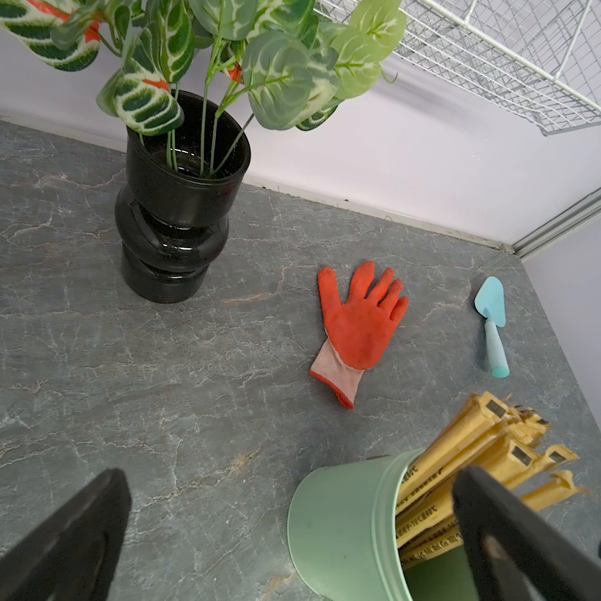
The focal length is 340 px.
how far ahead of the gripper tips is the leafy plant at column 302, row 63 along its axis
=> 17.1 centimetres from the fingertips.
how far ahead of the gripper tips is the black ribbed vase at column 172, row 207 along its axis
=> 19.6 centimetres from the fingertips.
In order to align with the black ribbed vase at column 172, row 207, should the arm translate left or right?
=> Left, that's it.
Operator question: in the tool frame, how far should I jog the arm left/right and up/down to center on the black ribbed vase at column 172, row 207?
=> Shift 8.6 centimetres to the left and 2.8 centimetres up.
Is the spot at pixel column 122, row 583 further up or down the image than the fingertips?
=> The spot at pixel column 122, row 583 is further down in the image.
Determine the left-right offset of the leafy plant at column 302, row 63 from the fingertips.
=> Estimate: 1.0 centimetres to the right.
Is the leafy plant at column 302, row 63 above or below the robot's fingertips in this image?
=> In the image, the leafy plant at column 302, row 63 is above the robot's fingertips.
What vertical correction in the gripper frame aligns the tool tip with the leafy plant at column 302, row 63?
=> The gripper's vertical error to the leafy plant at column 302, row 63, expressed in its own frame, is 11.2 centimetres up.
